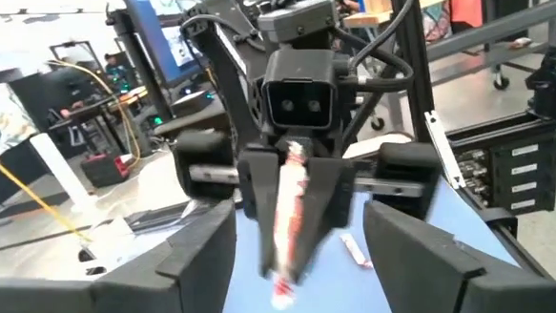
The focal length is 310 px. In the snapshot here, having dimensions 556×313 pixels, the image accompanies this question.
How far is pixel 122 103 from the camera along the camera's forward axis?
14.522ft

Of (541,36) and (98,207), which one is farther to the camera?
(98,207)

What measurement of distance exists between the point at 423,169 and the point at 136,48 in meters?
1.105

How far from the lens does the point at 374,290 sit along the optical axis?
1.304 feet

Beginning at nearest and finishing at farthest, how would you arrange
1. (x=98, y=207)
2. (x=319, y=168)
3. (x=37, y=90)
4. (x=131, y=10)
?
(x=319, y=168)
(x=131, y=10)
(x=98, y=207)
(x=37, y=90)

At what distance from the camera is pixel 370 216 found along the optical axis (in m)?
0.106

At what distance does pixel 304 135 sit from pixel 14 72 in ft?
19.258

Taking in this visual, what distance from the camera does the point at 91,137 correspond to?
4.268 meters

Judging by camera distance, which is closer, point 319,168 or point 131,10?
point 319,168

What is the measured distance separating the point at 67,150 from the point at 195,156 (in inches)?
200.77

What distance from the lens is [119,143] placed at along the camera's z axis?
439.0 centimetres

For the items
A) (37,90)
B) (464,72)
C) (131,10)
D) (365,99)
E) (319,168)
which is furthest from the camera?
(37,90)

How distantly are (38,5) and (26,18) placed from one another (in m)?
0.264

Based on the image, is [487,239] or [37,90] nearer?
[487,239]

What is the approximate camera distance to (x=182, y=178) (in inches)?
9.15

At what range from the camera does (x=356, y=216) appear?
54.6 centimetres

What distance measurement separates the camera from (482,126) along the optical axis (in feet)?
2.099

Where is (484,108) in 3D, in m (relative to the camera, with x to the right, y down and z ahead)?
(1.669, -0.388, 2.490)

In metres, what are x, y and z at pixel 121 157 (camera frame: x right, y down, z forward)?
(-2.150, 0.021, 4.217)

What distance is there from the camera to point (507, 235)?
411mm

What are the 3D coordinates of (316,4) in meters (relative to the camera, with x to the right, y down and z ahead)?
(0.030, -0.118, 0.242)

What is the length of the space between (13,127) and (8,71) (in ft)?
2.683

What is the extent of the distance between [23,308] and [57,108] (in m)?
5.278
